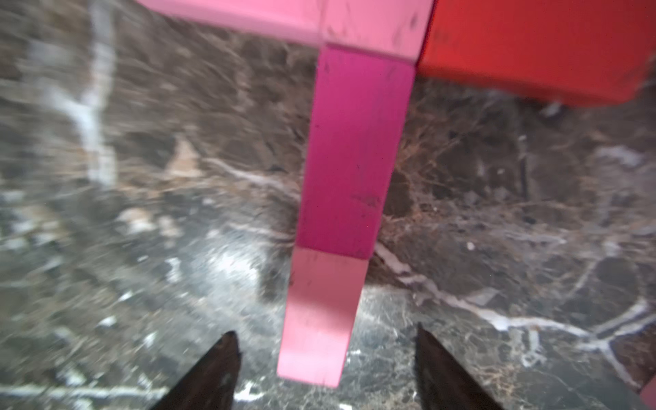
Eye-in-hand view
(1) Measure how far the red block seen at [532, 46] is from the gripper's fingertips. [millimeters] Use a full sentence.
Solution: The red block seen at [532, 46] is located 113 mm from the end effector's fingertips.
(2) From the hand camera, give the magenta block seen at [351, 152]'s vertical offset from the gripper centerline. [millimeters] Use a full sentence.
Solution: Looking through the wrist camera, the vertical separation between the gripper's forward line and the magenta block seen at [351, 152] is 70 mm up.
(3) How much more must the gripper move forward for its fingers to be level with the magenta block seen at [351, 152]? [millimeters] Use a full sentence.
Solution: Counting only the direction the gripper points, the magenta block seen at [351, 152] is ahead of the jaw tips by 11 mm.
